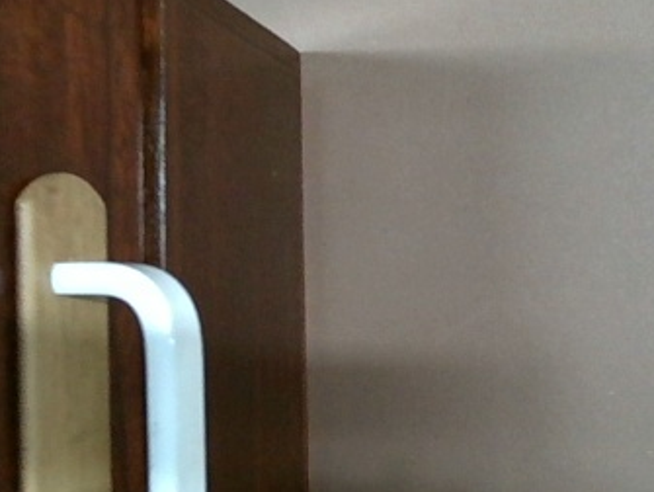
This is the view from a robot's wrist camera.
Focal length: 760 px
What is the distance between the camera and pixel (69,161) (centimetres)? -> 18.9cm
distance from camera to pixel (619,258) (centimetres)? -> 27.1cm
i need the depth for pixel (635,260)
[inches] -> 10.6in
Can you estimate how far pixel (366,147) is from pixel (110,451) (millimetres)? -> 163mm
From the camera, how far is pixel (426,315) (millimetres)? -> 297mm
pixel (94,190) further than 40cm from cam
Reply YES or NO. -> NO
